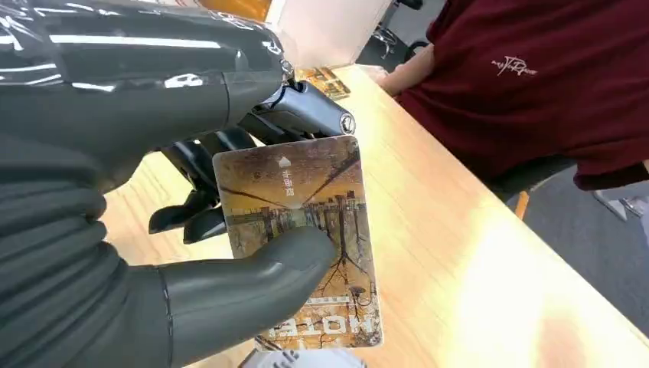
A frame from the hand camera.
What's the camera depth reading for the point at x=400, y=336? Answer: Somewhere near 257 mm.
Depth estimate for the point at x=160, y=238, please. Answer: It's about 226 mm away.
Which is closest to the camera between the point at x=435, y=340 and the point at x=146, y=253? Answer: It looks like the point at x=146, y=253 is nearer.
